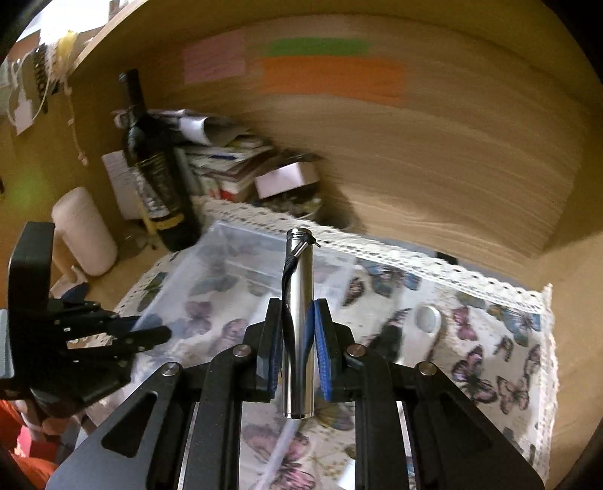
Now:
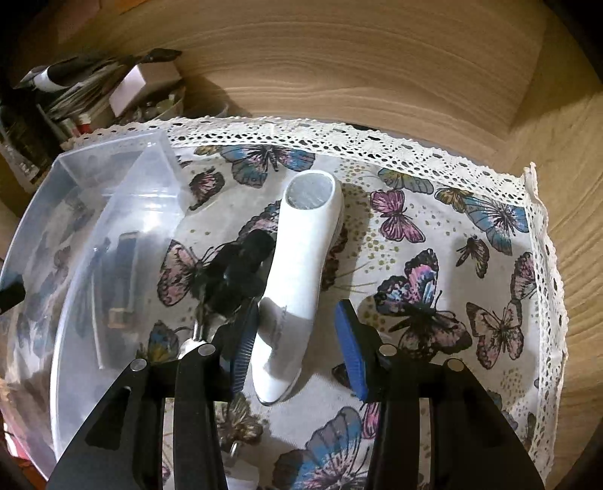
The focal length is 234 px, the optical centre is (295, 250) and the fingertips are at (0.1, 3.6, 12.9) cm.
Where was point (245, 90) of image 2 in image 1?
[367, 207]
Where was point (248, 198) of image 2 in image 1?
[382, 304]
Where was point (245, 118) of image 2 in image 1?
[378, 242]
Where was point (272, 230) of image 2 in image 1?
[399, 329]
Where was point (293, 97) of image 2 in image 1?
[402, 222]
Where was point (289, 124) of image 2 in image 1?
[408, 254]
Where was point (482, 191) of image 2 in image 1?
[515, 305]
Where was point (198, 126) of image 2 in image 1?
[343, 238]
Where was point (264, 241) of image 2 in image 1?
[394, 334]
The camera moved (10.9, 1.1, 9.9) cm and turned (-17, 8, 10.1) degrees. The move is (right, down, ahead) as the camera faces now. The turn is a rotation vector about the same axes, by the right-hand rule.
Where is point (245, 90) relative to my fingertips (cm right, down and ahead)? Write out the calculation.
Match in image 1: (367, 207)
Lens distortion: too large to triangulate
Depth by eye ≈ 23.6 cm
Right of the camera ≈ -6.2 cm
Down from the camera ≈ -19.9 cm
Offset = (right, down, depth) − fingertips = (-6.2, -19.9, 23.6) − (0.1, 3.6, 12.9) = (-6.3, -23.5, 10.7) cm
Between the fingers? no
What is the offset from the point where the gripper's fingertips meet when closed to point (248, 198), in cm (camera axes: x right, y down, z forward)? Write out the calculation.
Match in image 1: (382, 304)
Lens distortion: too large to triangulate
Depth by eye ≈ 18.1 cm
Right of the camera ≈ -3.8 cm
Down from the camera ≈ -4.1 cm
Offset = (right, down, depth) − fingertips = (-3.8, -4.1, 18.1) − (0.1, 3.6, 12.9) = (-3.9, -7.7, 5.2) cm
Between the fingers? no
